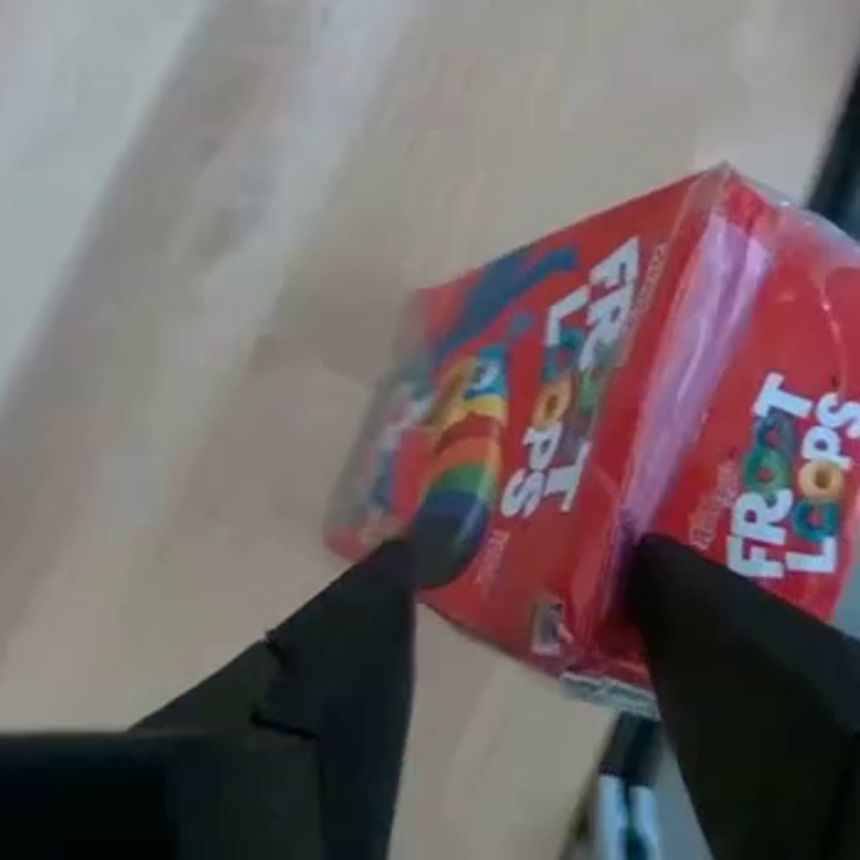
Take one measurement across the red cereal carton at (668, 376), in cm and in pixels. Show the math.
Physical span ≈ 7.1 cm
Edges: (516, 660), (768, 191)
Span in pixels = √((768 − 516)² + (660 − 191)²) = 532 px
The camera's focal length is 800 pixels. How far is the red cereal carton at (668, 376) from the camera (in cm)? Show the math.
Distance = focal length × physical span ÷ span in pixels = 800 × 7.1 ÷ 532 = 10.7 cm
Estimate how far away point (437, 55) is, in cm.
20.0
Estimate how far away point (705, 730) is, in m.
0.084
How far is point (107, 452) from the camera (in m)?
0.185
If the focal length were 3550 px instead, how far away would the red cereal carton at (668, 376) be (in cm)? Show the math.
Distance = focal length × physical span ÷ span in pixels = 3550 × 7.1 ÷ 532 = 47.4 cm
